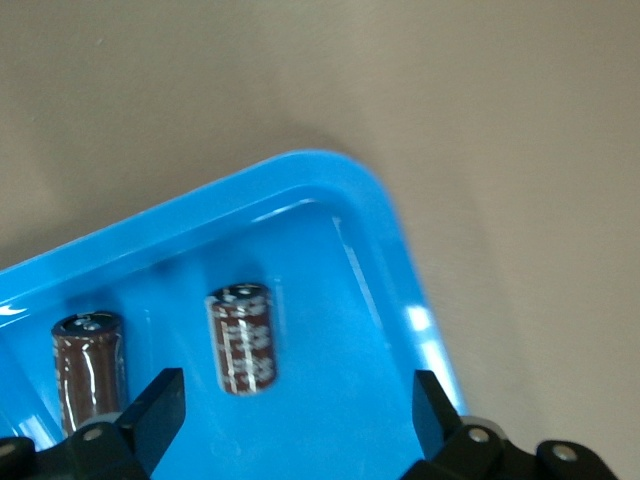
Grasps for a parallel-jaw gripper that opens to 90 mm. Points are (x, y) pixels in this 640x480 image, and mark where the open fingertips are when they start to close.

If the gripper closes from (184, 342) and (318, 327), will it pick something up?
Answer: Yes

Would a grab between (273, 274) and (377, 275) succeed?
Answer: No

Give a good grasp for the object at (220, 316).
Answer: [[200, 333], [299, 326]]

